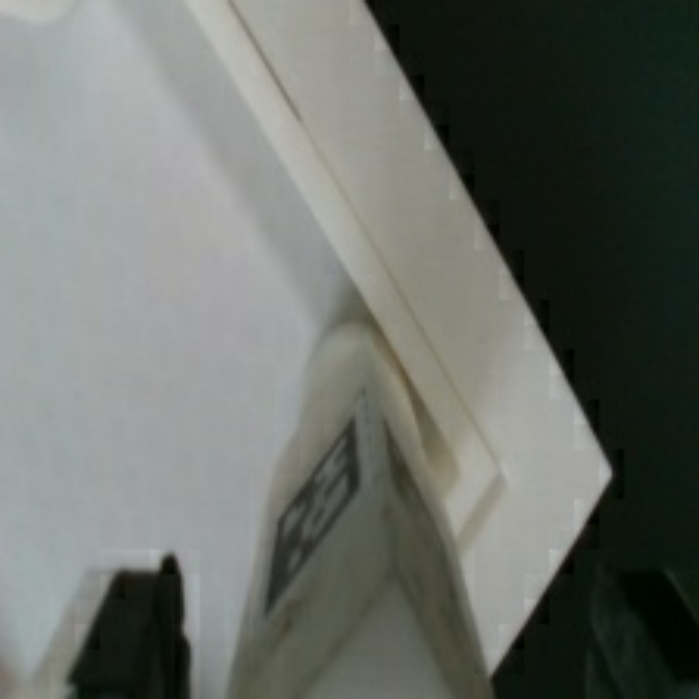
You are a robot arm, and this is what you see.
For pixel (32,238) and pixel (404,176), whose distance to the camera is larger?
Pixel (32,238).
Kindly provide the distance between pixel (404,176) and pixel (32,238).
10.5 cm.
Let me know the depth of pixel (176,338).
14.3 cm.
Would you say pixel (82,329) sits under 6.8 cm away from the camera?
No.
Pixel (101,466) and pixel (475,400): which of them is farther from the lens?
Pixel (101,466).
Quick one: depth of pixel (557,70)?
13.9 cm.
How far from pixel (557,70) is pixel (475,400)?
6.0 cm.
